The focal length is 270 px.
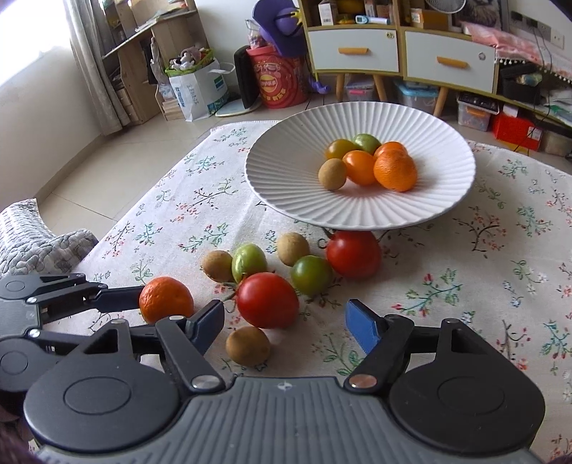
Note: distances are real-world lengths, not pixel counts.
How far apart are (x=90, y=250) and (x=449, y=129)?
0.441m

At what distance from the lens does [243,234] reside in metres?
0.229

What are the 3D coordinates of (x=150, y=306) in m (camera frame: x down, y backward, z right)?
(0.042, -0.155, -0.087)

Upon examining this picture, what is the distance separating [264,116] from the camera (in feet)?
3.806

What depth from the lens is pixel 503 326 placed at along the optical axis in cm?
12.4

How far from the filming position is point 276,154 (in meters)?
0.247

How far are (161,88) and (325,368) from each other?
5.725ft

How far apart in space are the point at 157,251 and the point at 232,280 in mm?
99

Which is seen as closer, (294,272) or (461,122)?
(294,272)

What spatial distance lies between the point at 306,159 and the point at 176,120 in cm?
157.0

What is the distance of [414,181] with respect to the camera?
0.608 ft

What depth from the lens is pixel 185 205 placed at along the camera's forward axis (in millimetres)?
280

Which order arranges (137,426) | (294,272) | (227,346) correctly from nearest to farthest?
1. (137,426)
2. (227,346)
3. (294,272)

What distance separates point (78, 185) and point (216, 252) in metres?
1.710

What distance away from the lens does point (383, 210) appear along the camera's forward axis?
6.91 inches

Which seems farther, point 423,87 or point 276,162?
point 423,87

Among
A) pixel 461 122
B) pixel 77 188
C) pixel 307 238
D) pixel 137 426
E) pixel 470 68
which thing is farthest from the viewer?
pixel 77 188

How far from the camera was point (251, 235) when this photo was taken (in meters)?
0.227

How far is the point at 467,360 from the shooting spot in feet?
0.182

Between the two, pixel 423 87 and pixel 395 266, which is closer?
pixel 395 266

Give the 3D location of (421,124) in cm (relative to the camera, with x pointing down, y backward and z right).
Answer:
(-12.2, -23.0, 14.3)

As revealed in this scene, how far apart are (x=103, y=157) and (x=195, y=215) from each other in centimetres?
173.7

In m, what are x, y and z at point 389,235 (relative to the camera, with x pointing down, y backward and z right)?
(-0.005, -0.191, 0.080)
